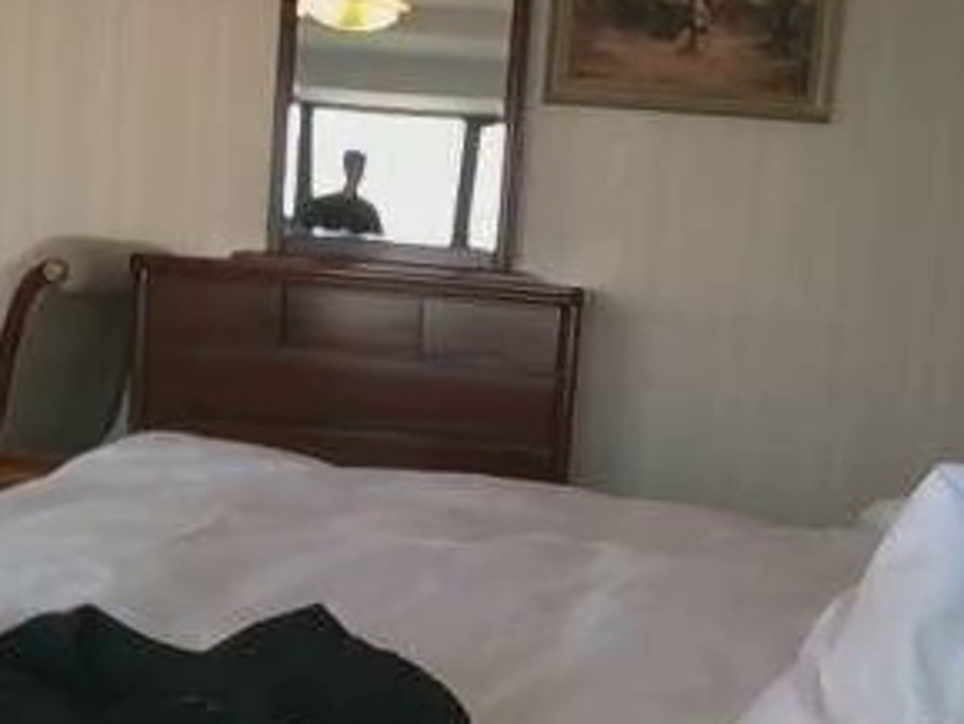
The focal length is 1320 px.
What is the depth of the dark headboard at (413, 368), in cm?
330.2
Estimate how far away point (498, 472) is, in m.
3.28
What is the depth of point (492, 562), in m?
1.26
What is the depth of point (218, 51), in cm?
366.2
